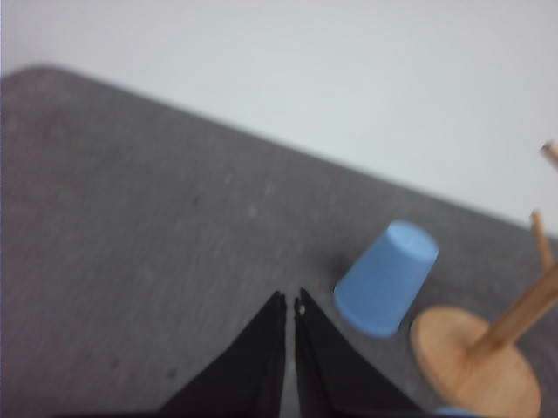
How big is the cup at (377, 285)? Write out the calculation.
Real size ≈ 13.1 cm
Endpoints: (355, 327), (412, 224)
Apparent size = √((412 − 355)² + (327 − 224)²) = 118 px
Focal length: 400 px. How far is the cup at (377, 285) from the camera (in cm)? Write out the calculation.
Depth = focal length × real size / apparent size = 400 × 13.1 / 118 = 44.4 cm
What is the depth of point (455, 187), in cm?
81.6
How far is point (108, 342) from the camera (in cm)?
32.9
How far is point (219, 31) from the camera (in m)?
0.669
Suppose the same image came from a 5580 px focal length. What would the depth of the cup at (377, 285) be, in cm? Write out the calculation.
Depth = focal length × real size / apparent size = 5580 × 13.1 / 118 = 619.5 cm
